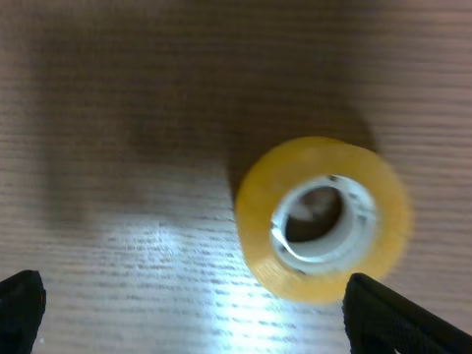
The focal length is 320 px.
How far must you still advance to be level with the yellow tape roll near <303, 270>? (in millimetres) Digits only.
14

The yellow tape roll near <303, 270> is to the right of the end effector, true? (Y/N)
Y

